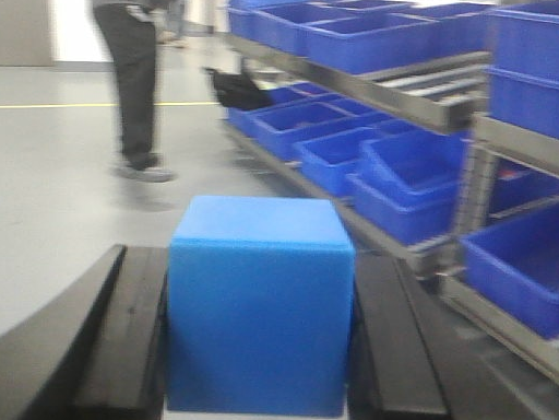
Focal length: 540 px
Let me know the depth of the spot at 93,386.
Approx. 8.0 cm

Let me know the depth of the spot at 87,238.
Approx. 216.5 cm

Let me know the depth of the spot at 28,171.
Approx. 270.8 cm

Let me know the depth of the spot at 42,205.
Approx. 238.8 cm

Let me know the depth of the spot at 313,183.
Approx. 238.1 cm

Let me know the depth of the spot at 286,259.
Approx. 9.7 cm

